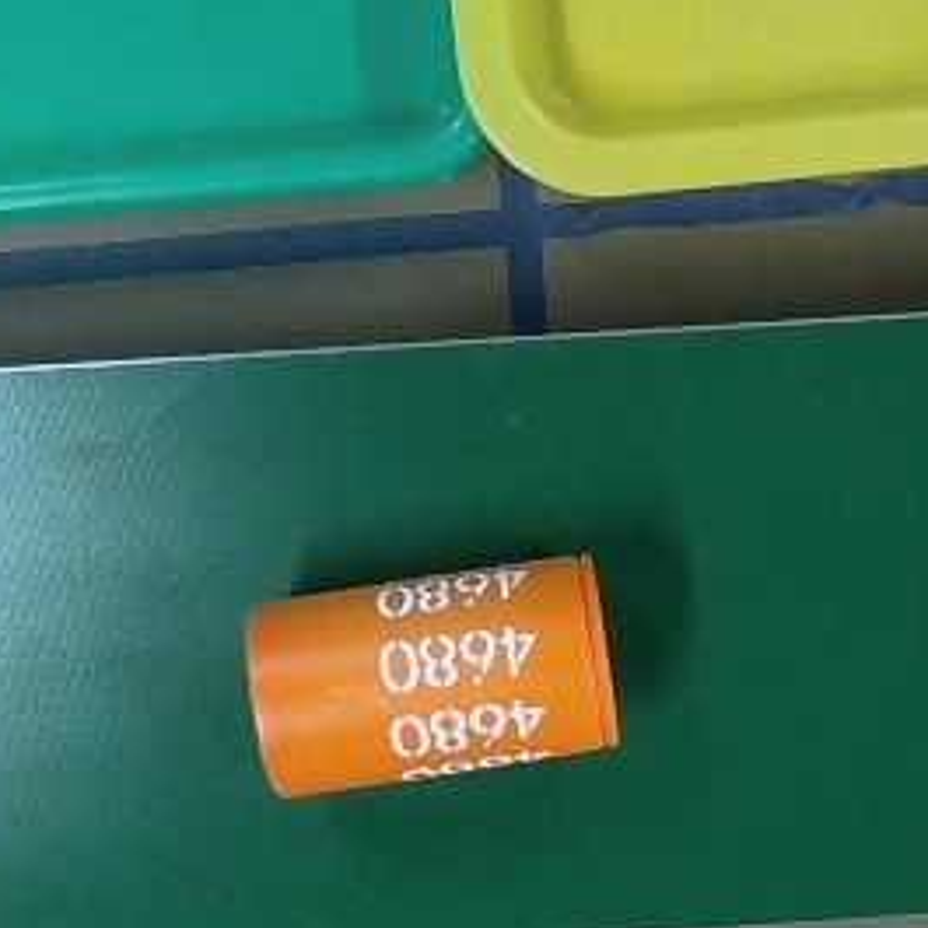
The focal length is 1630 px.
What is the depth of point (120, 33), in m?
0.432
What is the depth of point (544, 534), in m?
0.394
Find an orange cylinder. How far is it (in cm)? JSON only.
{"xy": [456, 674], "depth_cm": 36.5}
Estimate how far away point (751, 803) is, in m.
0.406
